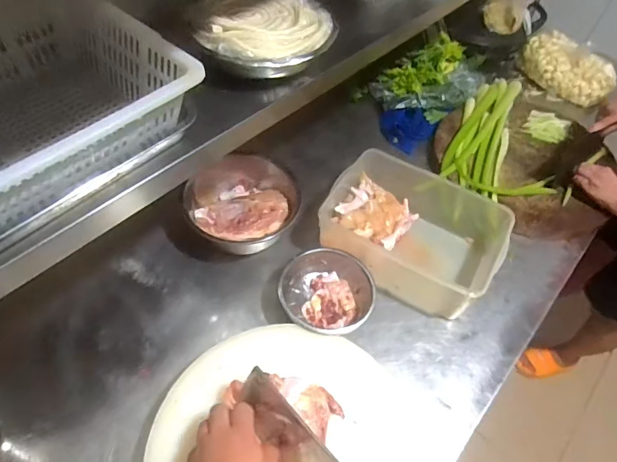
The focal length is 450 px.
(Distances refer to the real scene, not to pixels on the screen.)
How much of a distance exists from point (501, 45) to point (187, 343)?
4.098 ft

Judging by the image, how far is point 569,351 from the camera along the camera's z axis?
1.568 meters

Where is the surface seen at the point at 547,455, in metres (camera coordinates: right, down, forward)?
(0.827, 0.779, 1.554)

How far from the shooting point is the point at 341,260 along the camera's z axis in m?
0.844

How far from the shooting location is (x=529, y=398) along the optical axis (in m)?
1.589

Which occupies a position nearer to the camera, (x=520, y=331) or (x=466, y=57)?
(x=520, y=331)

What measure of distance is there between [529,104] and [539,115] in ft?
0.184

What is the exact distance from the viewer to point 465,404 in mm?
737

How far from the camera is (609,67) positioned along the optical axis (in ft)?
4.130

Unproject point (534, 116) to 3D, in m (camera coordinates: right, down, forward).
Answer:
(0.585, -0.298, 1.164)

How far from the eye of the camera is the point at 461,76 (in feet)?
3.917

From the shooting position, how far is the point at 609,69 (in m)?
1.258

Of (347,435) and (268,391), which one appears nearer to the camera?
(268,391)

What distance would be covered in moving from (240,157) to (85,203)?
486mm

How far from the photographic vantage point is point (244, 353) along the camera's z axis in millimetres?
695

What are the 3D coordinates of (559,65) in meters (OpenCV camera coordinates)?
(0.698, -0.462, 1.249)

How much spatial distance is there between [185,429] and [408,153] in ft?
2.633

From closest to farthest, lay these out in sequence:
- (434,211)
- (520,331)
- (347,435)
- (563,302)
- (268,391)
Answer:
(268,391) < (347,435) < (520,331) < (434,211) < (563,302)

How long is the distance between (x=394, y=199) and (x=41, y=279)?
2.227ft

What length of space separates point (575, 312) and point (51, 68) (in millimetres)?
1522

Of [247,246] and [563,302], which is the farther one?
[563,302]

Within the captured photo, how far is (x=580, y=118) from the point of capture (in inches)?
48.44

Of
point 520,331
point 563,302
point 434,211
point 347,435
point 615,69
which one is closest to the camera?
point 347,435
